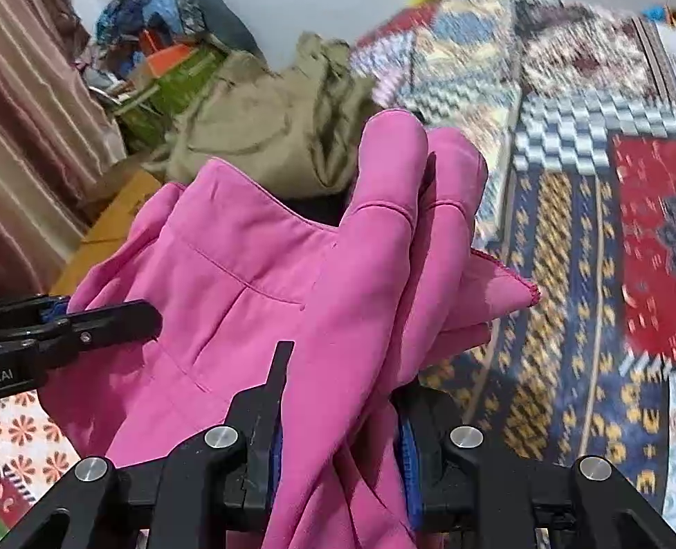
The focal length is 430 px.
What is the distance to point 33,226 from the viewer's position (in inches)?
55.08

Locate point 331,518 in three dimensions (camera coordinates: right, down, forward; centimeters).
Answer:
(-0.1, 5.2, 8.0)

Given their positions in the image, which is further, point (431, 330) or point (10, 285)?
point (10, 285)

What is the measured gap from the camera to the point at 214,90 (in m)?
0.47

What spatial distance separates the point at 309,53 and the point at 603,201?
1.107ft

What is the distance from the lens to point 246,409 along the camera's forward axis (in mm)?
96

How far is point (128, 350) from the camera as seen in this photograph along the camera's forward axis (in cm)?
18.7

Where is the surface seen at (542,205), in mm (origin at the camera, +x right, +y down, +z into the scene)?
(157, -51, 299)

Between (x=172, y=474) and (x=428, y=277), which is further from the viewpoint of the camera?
(x=428, y=277)

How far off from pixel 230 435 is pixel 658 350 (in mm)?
260

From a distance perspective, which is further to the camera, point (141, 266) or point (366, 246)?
point (141, 266)

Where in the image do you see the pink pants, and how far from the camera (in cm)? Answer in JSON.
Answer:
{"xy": [239, 266], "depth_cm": 19.1}

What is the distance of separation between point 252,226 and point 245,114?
283 millimetres

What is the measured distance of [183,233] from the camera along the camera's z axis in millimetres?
200

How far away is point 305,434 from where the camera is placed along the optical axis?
3.39 inches

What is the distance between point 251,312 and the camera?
17.9cm

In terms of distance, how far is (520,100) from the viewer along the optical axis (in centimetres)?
41.1

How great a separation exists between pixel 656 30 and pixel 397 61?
42.0 centimetres
